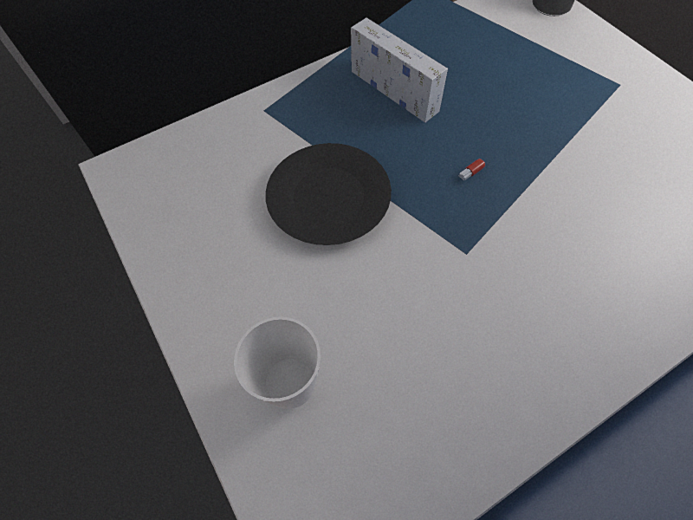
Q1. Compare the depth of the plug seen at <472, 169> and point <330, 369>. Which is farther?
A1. plug seen at <472, 169>

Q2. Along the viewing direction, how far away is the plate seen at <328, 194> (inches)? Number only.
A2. 27.8

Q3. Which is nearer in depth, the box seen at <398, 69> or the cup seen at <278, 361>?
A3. cup

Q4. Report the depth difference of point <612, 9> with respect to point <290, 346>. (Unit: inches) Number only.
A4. 70.0

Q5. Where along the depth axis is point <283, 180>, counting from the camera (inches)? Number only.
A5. 28.0

